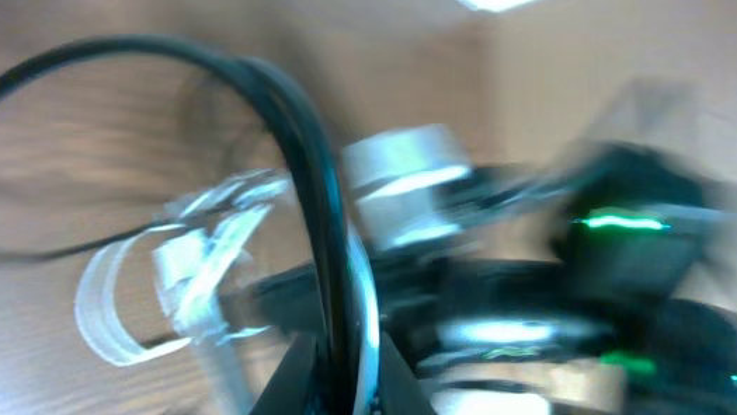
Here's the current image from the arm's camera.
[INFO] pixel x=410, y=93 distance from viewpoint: 68.5 centimetres.
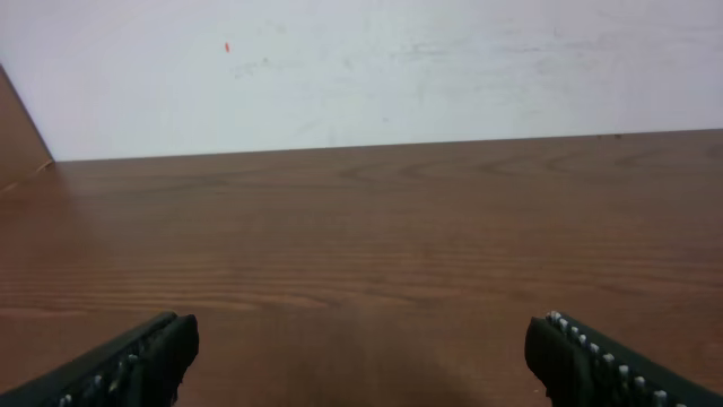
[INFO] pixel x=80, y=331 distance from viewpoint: 31.1 centimetres.
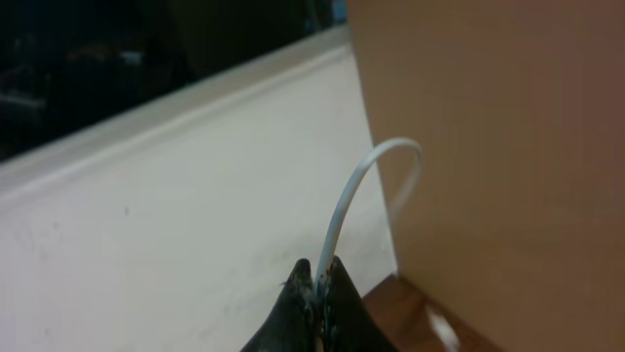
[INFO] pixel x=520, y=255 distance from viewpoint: 30.7 centimetres.
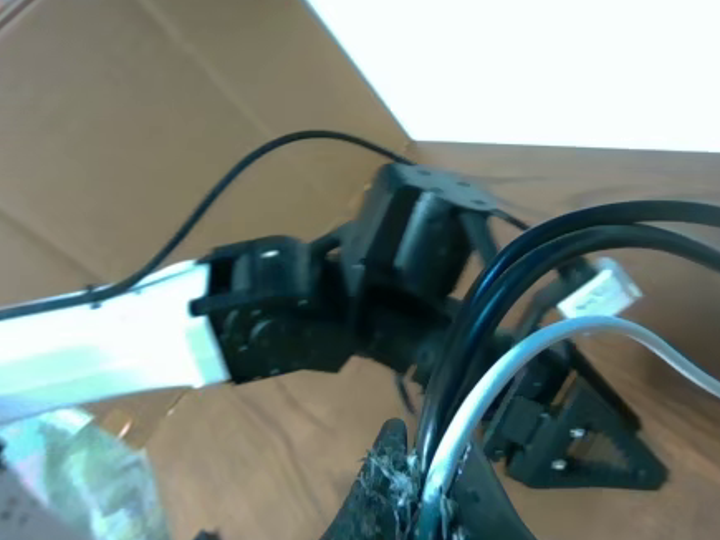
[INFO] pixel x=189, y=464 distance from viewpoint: 88.4 centimetres.
